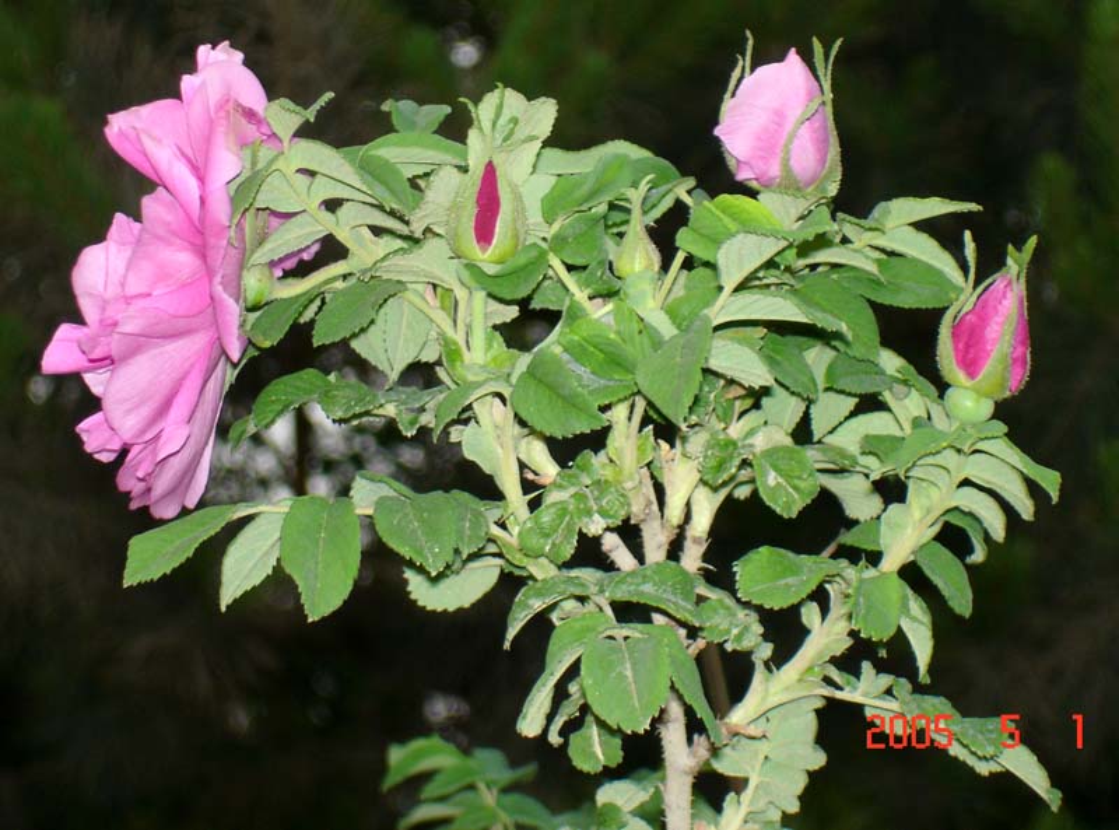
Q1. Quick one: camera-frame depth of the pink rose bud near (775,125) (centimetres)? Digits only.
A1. 38.7

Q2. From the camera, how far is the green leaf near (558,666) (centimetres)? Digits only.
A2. 38.1

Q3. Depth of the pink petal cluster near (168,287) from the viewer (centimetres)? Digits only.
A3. 37.2

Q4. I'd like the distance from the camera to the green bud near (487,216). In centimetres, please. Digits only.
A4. 36.9

